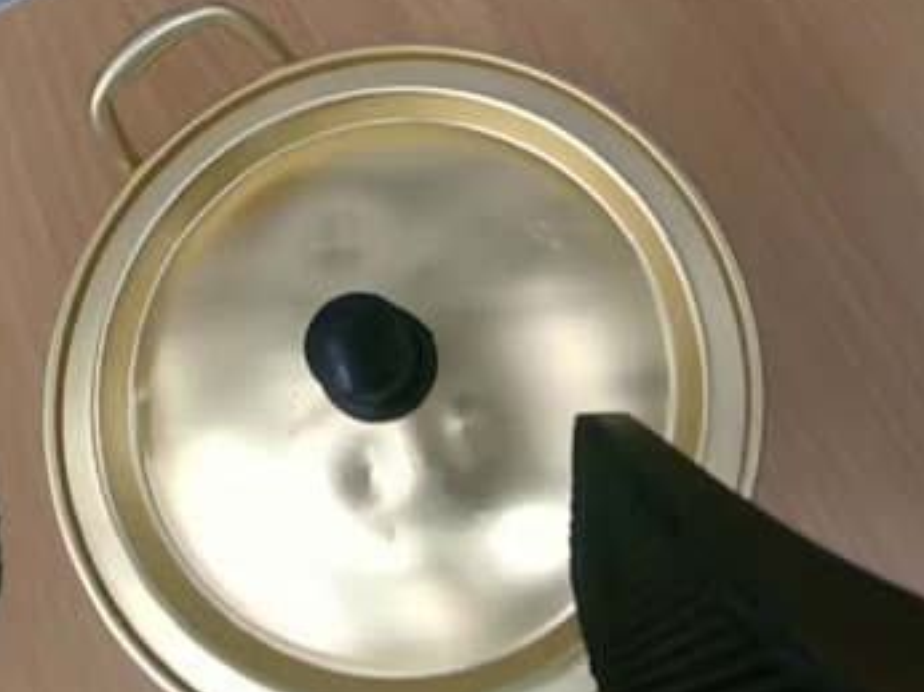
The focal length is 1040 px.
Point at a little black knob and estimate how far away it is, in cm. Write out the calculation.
Position in the image: (369, 351)
Edges: (313, 320), (426, 396)
Size in pixels = √((426 - 313)² + (396 - 320)²) = 136 px
True size ≈ 3.0 cm
Distance from the camera = focal length · true size / size in pixels = 1040 · 3.0 / 136 = 22.9 cm
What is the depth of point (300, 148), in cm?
27.5
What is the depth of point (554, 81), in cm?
26.0
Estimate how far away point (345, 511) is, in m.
0.234
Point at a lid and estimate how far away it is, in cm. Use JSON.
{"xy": [401, 490], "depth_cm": 23.3}
